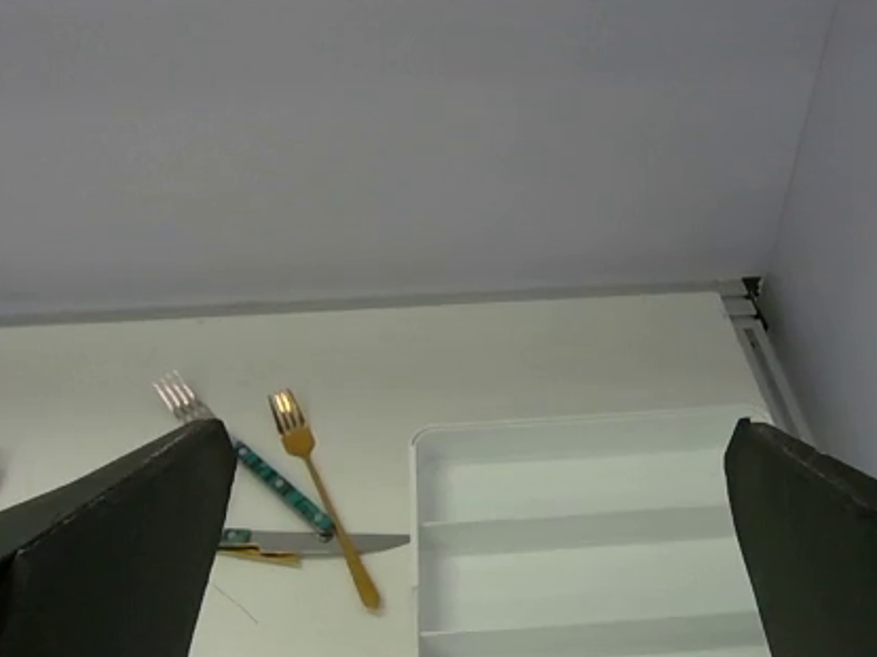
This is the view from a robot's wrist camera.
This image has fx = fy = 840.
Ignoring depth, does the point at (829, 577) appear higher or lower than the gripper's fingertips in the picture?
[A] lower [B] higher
A
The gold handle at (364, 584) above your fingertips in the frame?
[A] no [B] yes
A
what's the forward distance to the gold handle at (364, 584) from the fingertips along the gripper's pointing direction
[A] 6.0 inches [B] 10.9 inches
A
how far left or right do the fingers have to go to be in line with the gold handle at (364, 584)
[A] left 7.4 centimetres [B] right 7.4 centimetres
A
